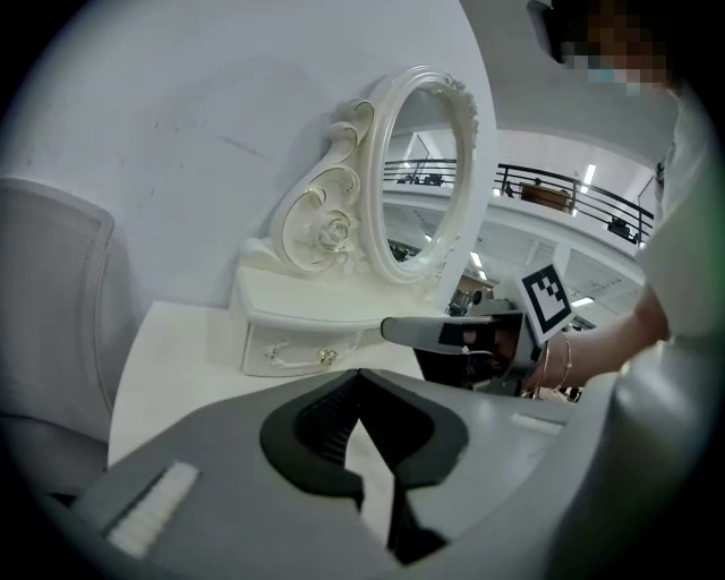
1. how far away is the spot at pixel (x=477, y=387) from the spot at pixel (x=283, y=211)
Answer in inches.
Straight line: 12.3 inches.
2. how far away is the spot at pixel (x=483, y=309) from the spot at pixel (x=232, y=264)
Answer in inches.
Straight line: 13.6 inches.
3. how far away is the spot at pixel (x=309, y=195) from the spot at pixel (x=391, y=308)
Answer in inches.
Straight line: 10.1 inches.
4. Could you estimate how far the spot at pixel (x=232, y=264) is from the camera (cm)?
The camera is 23.2 centimeters from the spot at pixel (x=232, y=264).
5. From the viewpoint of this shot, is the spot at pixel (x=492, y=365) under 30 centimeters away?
Yes.
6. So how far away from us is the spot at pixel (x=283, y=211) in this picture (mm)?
Estimated at 221 millimeters.
